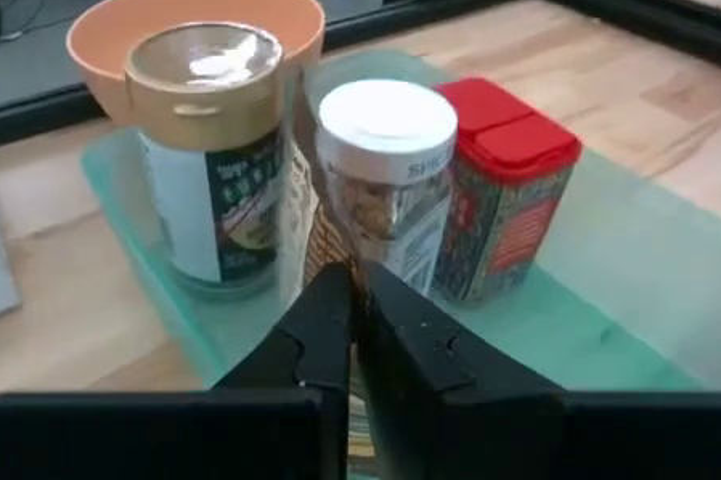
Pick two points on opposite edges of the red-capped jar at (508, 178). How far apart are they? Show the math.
Physical size ≈ 8.8 cm
Opposite edges: (507, 286), (509, 94)
Size in the image = √((509 − 507)² + (286 − 94)²) = 192 px
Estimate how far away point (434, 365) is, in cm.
6.4
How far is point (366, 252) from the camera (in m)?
0.177
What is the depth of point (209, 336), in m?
0.229
